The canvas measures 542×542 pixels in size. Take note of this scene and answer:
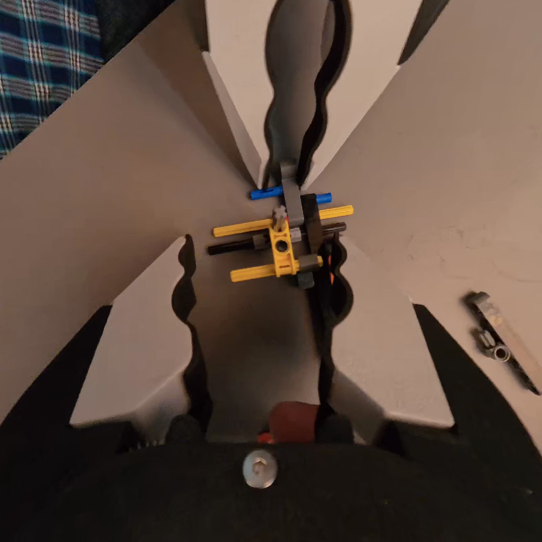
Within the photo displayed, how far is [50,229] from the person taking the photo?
6.04 inches

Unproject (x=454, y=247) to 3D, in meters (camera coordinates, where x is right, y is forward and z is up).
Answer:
(0.095, 0.155, 0.012)

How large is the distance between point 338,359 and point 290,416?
7.6 cm

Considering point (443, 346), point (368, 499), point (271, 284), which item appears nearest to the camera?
point (368, 499)

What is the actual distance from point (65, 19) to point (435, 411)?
9.78 inches

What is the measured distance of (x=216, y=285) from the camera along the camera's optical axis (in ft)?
0.504

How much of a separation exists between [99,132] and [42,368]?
129 millimetres

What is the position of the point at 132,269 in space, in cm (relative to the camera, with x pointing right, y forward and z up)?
(-7.3, 15.3, 0.1)

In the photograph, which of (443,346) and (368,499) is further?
(443,346)

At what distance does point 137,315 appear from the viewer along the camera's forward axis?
8.5 centimetres

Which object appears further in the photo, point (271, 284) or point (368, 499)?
point (271, 284)

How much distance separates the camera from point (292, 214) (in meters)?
0.147

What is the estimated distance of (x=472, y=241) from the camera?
15.5 centimetres

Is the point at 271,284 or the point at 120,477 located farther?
the point at 271,284

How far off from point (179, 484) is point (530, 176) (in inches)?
7.93

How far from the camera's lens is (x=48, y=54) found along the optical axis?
16.2 centimetres

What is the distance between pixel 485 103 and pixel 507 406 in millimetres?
161

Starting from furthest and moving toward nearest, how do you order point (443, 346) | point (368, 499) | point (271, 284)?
1. point (271, 284)
2. point (443, 346)
3. point (368, 499)

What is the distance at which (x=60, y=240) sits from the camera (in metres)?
0.153

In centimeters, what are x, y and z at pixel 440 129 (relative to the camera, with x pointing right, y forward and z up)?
(8.9, 15.6, 7.5)

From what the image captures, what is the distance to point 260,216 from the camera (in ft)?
0.507

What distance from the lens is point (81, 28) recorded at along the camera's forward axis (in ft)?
0.542

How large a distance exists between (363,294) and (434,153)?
0.107 m
